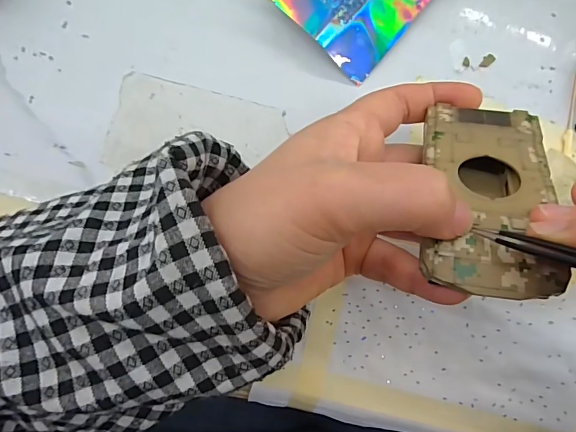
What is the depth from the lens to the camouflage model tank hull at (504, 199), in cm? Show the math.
Edge pixels: (497, 110), (497, 298)
Real span parallel to the image plane ~ 7.4 cm
Span in pixels = 298 - 110 = 188 px
Focal length ~ 410 px
Distance from the camera = focal length * real span / span in pixels = 410 * 7.4 / 188 = 16.1 cm
